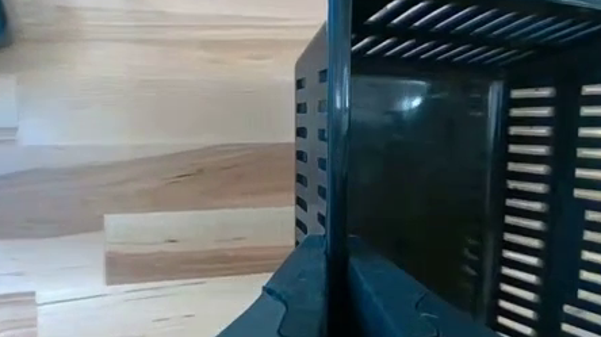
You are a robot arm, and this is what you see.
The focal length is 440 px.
Is the point at (175, 279) at less than 58 centimetres from the camera? Answer yes or no.
Yes.
What distance separates the black basket at (486, 177) from the camera, in cm? Number only. Answer "skip" if you can't see it.
20.1
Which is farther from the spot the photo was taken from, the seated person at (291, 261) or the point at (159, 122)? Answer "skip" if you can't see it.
skip
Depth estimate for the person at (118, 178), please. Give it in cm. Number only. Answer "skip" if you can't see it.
skip
How far is the point at (409, 77) from me, looking through this camera, in cm? Number only.
19.0
